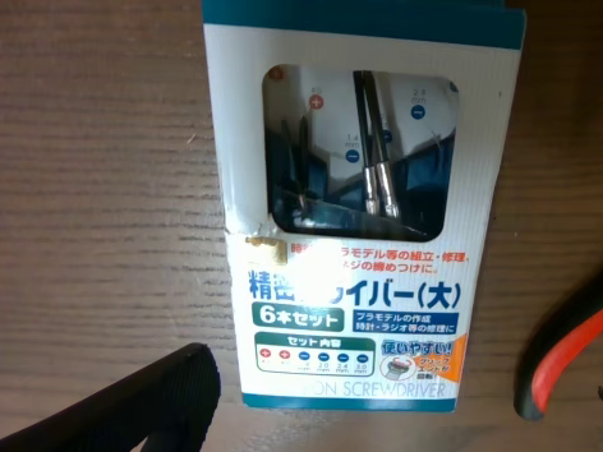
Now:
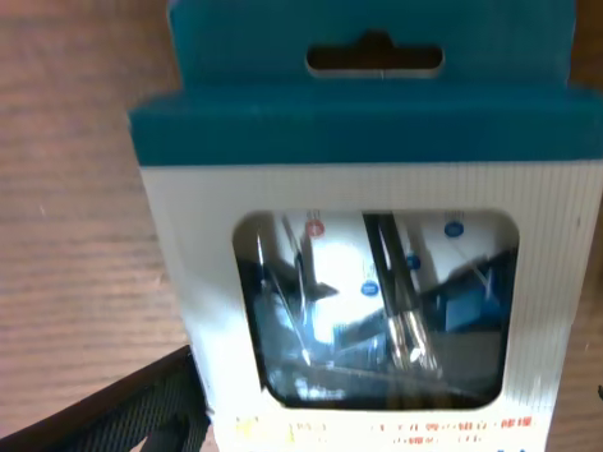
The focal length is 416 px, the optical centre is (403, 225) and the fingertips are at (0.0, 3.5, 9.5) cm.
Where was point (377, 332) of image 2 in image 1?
[356, 187]
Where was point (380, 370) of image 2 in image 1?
[356, 209]
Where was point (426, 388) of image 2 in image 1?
[388, 225]
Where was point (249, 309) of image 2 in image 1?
[267, 148]
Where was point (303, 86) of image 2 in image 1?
out of view
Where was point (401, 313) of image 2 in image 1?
[375, 165]
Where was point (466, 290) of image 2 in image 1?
[423, 161]
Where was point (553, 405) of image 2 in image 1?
[481, 247]
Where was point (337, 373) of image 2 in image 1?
[324, 207]
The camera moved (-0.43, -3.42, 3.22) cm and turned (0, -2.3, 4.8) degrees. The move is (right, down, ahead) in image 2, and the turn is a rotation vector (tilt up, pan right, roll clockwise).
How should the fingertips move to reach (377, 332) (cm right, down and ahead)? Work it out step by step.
Match in image 1: (356, 187)
Lens distortion: small
Corrected for the turn = (356, 187) rotated by (0, 2.3, -4.8) degrees = (370, 190)
Shift in y = 190 − 332 = -142 px
Pixels from centre = 190 − 225 = -35 px
Depth = (focal length × move down − pixels from centre × move ahead) ÷ shift = (416 × (-3.42) − (-35) × 3.22) ÷ (-142) = (-1422.72 − (-112.7)) ÷ (-142) = -1310.02 ÷ (-142) = 9.2 cm
Right of the camera = (x − centre x) × depth ÷ focal length = (377 − 403) × 9.2 ÷ 416 = -0.6 cm
Down from the camera = (y − centre y) × depth ÷ focal length = (332 − 225) × 9.2 ÷ 416 = 2.4 cm
From the fingertips = (right, down, depth) − fingertips = (-0.6, 2.4, 9.2) − (0.0, 3.5, 9.5) = (-0.6, -1.1, -0.3) cm
If I closed now, would that point be between the fingertips? maybe
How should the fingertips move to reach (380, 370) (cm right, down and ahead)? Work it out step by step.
Match in image 1: (356, 209)
Lens distortion: small
Corrected for the turn = (356, 209) rotated by (0, 2.3, -4.8) degrees = (372, 212)
Shift in y = 212 − 370 = -158 px
Pixels from centre = 212 − 225 = -13 px
Depth = (focal length × move down − pixels from centre × move ahead) ÷ shift = (416 × (-3.42) − (-13) × 3.22) ÷ (-158) = (-1422.72 − (-41.86)) ÷ (-158) = -1380.86 ÷ (-158) = 8.7 cm
Right of the camera = (x − centre x) × depth ÷ focal length = (380 − 403) × 8.7 ÷ 416 = -0.5 cm
Down from the camera = (y − centre y) × depth ÷ focal length = (370 − 225) × 8.7 ÷ 416 = 3.0 cm
From the fingertips = (right, down, depth) − fingertips = (-0.5, 3.0, 8.7) − (0.0, 3.5, 9.5) = (-0.5, -0.5, -0.8) cm
If I closed now, would that point be between the fingertips? yes
